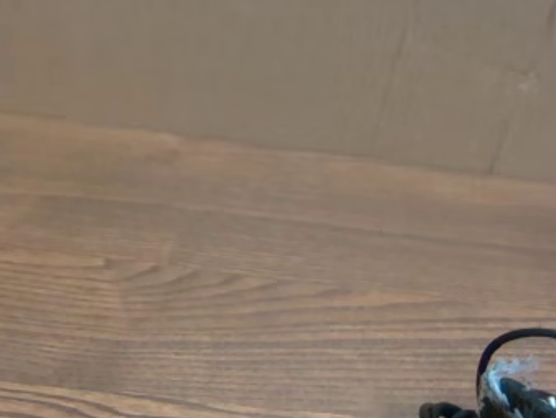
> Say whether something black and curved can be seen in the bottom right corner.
Yes, a thin black curved piece like a cable can be seen there.
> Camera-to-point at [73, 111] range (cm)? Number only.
59.8
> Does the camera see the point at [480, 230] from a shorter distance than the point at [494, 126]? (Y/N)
Y.
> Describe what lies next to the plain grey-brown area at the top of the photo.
A brown surface with wood grain lies next to the plain grey-brown area, just below it in the photo.
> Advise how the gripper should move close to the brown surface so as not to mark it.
Move slowly and keep the hard parts of the gripper from scraping across the surface.
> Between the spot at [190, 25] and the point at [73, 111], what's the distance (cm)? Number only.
16.9
